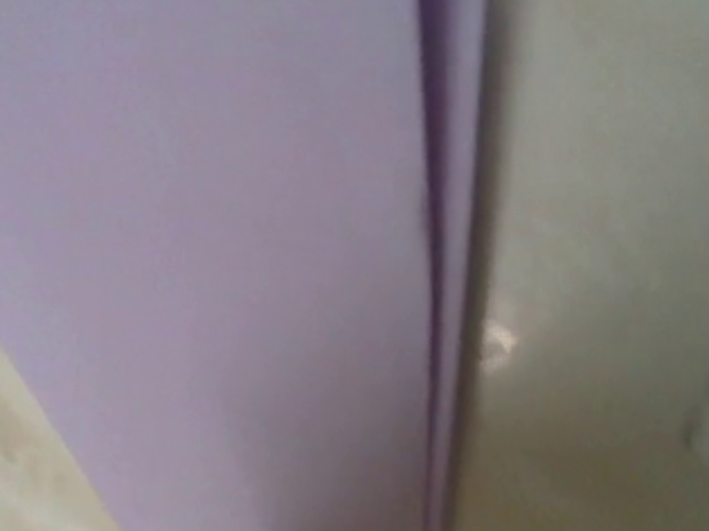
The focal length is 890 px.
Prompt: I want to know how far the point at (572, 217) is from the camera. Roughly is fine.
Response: 7 centimetres.

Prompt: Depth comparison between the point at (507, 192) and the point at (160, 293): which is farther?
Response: The point at (160, 293).

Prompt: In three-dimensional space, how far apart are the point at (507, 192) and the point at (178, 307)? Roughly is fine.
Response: 4 centimetres.

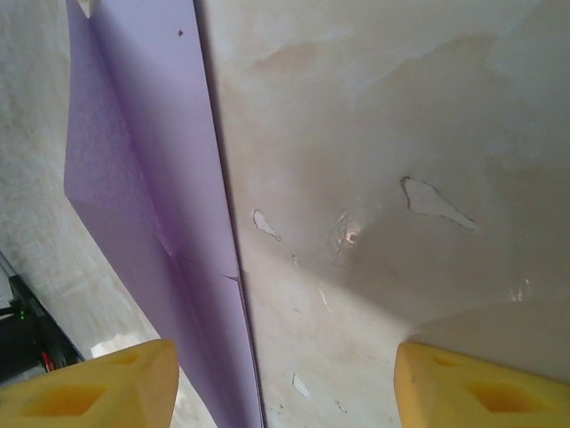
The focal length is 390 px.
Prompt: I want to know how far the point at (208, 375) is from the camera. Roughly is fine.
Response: 15 centimetres.

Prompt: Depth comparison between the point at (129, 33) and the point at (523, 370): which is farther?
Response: The point at (129, 33).

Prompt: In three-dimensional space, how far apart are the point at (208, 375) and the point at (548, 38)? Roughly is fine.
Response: 15 centimetres.

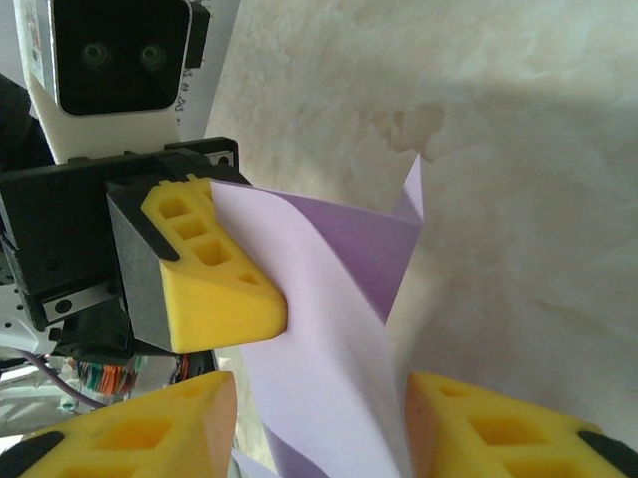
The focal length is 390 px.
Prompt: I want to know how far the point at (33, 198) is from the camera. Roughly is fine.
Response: 13 centimetres.

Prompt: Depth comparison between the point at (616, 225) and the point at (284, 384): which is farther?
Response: The point at (284, 384).

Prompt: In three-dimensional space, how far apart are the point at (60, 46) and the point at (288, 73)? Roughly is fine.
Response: 27 centimetres.

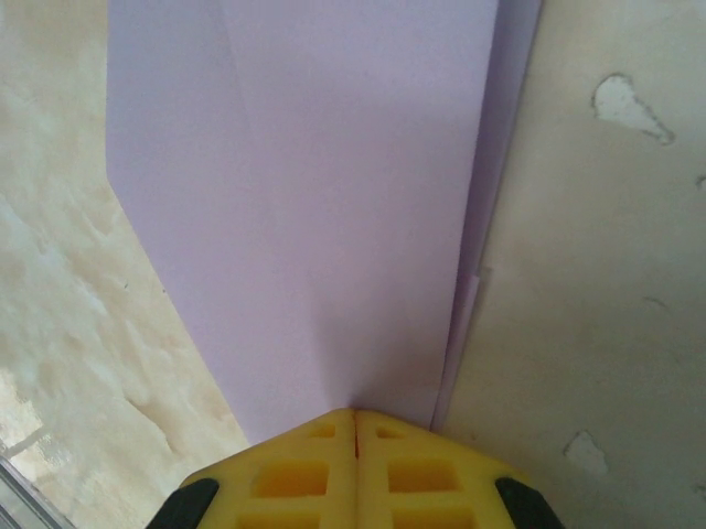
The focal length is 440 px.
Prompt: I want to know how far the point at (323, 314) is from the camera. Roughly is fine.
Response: 9 centimetres.

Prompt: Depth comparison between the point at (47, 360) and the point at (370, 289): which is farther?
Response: The point at (47, 360).

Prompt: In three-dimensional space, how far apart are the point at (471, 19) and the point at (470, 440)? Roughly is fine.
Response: 7 centimetres.

